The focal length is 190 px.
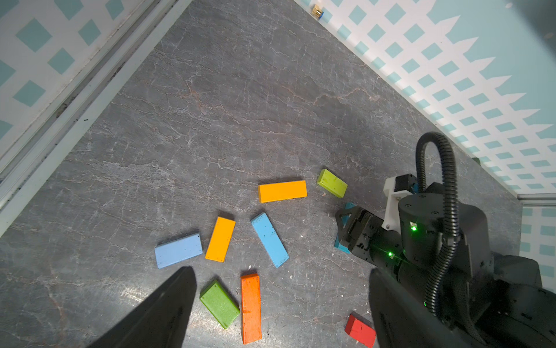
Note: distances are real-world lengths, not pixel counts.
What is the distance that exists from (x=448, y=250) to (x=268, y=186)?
0.246 metres

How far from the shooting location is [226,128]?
0.343 meters

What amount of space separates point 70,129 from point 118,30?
188mm

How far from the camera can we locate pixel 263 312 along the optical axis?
1.067 feet

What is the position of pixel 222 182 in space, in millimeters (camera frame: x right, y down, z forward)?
(-98, 22, 330)

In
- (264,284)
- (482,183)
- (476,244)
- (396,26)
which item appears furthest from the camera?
(482,183)

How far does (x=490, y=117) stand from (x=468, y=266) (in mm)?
582

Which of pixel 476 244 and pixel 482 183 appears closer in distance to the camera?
pixel 476 244

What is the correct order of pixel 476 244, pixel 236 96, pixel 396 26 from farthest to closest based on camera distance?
1. pixel 396 26
2. pixel 236 96
3. pixel 476 244

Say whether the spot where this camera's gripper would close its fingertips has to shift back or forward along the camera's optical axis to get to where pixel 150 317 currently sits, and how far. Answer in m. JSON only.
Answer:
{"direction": "back", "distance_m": 0.029}

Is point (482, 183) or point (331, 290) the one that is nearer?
point (331, 290)

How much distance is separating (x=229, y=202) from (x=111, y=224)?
0.535 ft

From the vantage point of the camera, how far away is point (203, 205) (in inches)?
12.39

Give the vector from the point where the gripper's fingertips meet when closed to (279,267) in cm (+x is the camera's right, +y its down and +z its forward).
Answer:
(-0.2, 11.3, 24.9)

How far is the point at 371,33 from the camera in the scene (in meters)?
0.468

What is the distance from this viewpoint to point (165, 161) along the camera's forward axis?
30.4 centimetres

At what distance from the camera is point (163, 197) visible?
0.974 feet

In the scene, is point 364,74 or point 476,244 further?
point 364,74

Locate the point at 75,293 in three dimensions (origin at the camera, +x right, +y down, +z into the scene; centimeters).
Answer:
(-26.4, 15.0, 24.9)

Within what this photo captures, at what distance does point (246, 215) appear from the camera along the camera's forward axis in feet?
1.106

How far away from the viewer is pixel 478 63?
42.8cm

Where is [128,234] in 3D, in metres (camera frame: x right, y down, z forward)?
(-0.217, 0.088, 0.276)

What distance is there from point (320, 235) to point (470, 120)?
554 mm

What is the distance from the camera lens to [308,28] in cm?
43.6

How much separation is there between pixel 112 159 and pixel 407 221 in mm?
382

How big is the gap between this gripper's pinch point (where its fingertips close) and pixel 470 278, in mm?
177

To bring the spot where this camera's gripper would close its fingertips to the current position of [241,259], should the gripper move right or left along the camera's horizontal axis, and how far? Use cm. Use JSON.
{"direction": "left", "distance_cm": 6.5}
